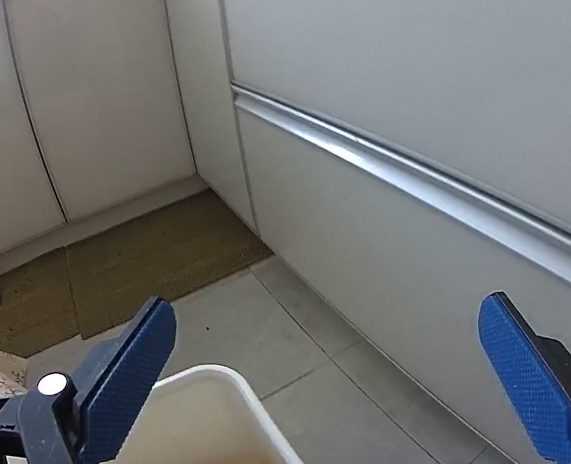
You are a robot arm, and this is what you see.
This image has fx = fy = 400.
### The point at [511, 37] or the point at [457, 92]: which one is farther away from the camera?
A: the point at [511, 37]
B: the point at [457, 92]
B: the point at [457, 92]

### farther from camera: the point at [347, 461] than the point at [55, 42]?
A: Yes
B: No
B: No

### Who's closer to the camera, the point at [128, 41] or the point at [343, 406]?
A: the point at [128, 41]
B: the point at [343, 406]
B: the point at [343, 406]

### How far is the point at [250, 164] from where the picture was taken?
A: 119.1 centimeters
B: 42.1 centimeters
C: 200.5 centimeters
D: 70.8 centimeters
D: 70.8 centimeters

